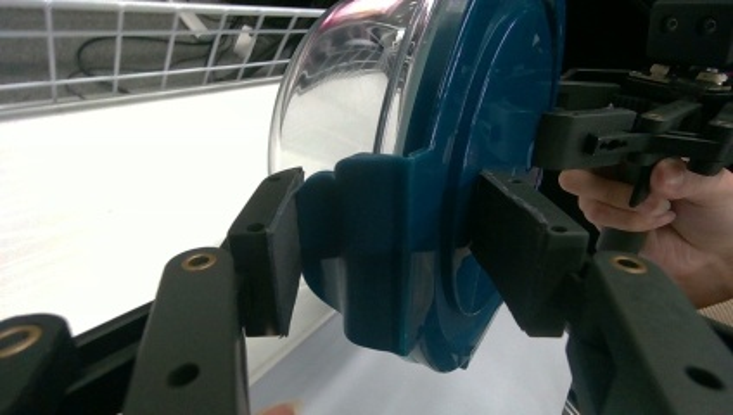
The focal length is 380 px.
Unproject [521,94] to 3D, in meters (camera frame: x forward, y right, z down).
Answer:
(0.135, 0.056, -0.041)

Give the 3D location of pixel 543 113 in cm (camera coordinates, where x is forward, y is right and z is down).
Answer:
(16.0, 7.6, -4.0)

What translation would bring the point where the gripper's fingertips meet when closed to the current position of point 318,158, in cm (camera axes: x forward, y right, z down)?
(2.6, -2.2, -1.3)

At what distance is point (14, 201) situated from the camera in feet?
1.032

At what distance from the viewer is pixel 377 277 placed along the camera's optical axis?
0.328 feet

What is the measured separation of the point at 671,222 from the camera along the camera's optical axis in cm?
22.5

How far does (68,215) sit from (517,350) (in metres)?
0.551

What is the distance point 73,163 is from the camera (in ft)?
1.176

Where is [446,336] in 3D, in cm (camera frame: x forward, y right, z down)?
(13.2, 2.8, 4.5)

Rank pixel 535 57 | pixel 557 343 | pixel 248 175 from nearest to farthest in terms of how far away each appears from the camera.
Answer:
pixel 535 57
pixel 248 175
pixel 557 343

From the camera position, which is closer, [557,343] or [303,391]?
[303,391]

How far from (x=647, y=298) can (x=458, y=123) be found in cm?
5.6

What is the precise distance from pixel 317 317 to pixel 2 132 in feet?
1.113

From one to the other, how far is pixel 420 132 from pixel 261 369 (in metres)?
0.305

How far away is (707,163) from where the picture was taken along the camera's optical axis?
0.544 feet

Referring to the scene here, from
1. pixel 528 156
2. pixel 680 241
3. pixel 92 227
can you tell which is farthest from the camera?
pixel 92 227

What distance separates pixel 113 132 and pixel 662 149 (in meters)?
0.466

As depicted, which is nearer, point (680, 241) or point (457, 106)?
point (457, 106)

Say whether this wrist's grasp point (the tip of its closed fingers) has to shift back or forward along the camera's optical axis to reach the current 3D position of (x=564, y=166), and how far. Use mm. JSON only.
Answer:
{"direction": "forward", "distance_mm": 50}

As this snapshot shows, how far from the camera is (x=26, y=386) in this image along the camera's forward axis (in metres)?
0.050

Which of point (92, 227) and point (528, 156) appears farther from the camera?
point (92, 227)

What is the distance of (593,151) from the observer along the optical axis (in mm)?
156

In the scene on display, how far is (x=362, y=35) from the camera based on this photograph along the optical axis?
124 millimetres

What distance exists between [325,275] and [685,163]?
7.00 inches

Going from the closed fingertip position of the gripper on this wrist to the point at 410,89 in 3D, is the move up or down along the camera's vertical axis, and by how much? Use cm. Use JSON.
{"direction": "up", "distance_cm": 2.6}

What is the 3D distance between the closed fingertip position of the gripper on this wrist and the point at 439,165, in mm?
19

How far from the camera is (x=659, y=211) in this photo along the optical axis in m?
0.208
